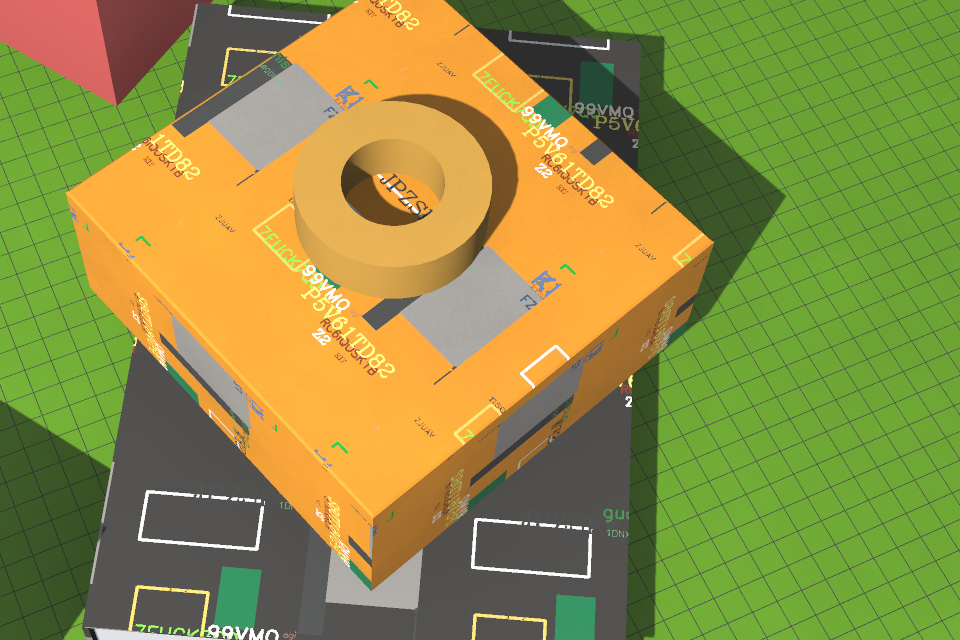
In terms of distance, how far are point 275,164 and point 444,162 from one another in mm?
57

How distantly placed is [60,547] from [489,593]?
14.6 centimetres

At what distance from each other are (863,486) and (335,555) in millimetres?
190

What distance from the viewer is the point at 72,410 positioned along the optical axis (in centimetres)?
61.6

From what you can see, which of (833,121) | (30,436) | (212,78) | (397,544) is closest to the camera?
(397,544)

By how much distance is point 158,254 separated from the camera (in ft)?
1.790

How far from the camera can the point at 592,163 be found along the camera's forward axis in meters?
0.572

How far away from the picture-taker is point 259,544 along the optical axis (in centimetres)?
56.6

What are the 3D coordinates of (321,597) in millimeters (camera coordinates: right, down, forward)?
(-50, 88, 559)

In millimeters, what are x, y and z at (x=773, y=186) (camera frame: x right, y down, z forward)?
(113, -51, 681)

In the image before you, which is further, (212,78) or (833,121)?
(833,121)

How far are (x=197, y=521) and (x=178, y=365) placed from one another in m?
0.051

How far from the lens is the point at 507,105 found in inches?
22.90

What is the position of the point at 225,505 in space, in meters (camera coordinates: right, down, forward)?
(-0.082, 0.060, 0.572)

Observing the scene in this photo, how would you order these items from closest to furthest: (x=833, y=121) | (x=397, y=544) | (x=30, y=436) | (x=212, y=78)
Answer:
(x=397, y=544)
(x=30, y=436)
(x=212, y=78)
(x=833, y=121)

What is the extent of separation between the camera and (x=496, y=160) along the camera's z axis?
22.47 inches

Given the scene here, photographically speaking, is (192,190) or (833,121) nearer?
(192,190)

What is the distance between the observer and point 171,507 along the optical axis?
1.871 feet

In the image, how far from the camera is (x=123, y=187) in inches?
21.92

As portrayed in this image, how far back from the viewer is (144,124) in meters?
0.676

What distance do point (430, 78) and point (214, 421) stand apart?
134 millimetres

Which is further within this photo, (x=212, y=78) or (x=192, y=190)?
(x=212, y=78)

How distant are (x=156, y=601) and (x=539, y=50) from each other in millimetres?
255
